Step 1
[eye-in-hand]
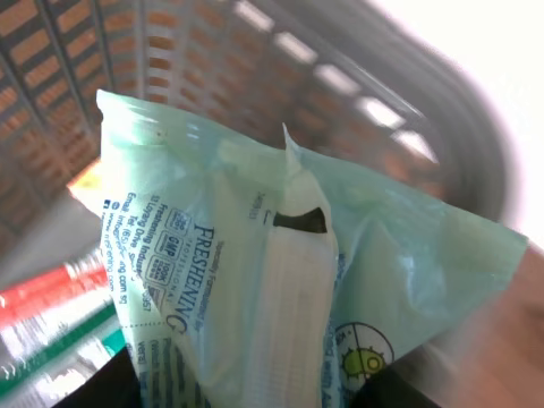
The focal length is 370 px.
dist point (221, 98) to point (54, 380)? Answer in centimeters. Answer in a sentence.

Measured in 3D, the distance from point (221, 98) to point (54, 380) is 28.8 centimeters.

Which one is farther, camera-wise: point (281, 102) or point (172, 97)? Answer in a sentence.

For point (281, 102) versus point (172, 97), the deeper object is point (172, 97).

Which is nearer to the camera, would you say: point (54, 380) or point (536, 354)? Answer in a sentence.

In the depth comparison of point (54, 380) and point (536, 354), the closer one is point (54, 380).

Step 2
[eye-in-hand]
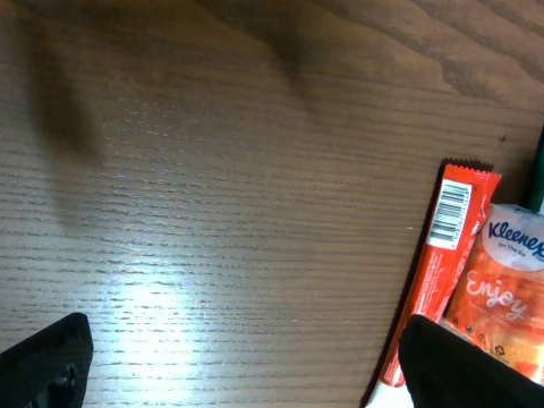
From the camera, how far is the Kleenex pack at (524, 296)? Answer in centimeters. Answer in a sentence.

The distance from the camera to the Kleenex pack at (524, 296) is 17.7 centimeters.

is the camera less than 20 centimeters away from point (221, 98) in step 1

No

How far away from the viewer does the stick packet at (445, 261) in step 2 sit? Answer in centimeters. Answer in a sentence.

Relative to the camera, the stick packet at (445, 261) in step 2 sits at a depth of 19.2 centimeters.

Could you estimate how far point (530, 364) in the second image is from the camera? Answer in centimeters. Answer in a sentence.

The camera depth at point (530, 364) in the second image is 17.7 centimeters.

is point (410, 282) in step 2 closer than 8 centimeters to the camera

No

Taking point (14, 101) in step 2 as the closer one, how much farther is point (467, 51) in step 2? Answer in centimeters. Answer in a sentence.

The front-to-back separation from point (14, 101) in step 2 back to point (467, 51) in step 2 is 5.4 centimeters.

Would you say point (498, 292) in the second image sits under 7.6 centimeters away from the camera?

No

